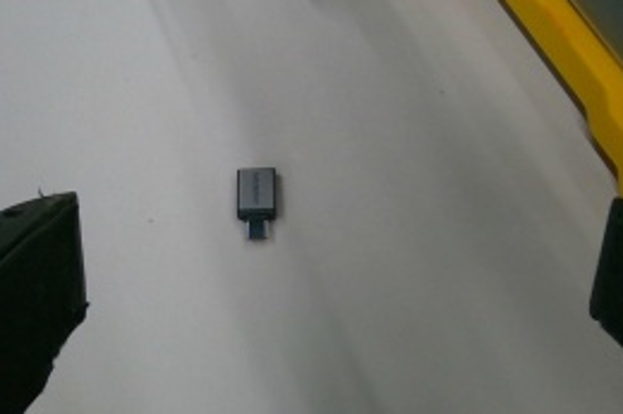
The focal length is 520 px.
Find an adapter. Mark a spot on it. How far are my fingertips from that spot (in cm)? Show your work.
Where the fingertips would meet: at (325, 200), depth ~ 11.2 cm
Adapter: at (257, 197), depth ~ 19.0 cm
Ahead = object depth - fingertip depth = 19.0 - 11.2 = 7.8 cm
Right of the fingertips ~ -1.9 cm
Down from the fingertips ~ 0.4 cm
Distance = sqrt(ahead**2 + right**2 + down**2) = sqrt(7.8**2 + (-1.9)**2 + 0.4**2) = 8.0 cm
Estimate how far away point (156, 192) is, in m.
0.200
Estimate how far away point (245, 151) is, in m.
0.206
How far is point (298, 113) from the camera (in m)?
0.211
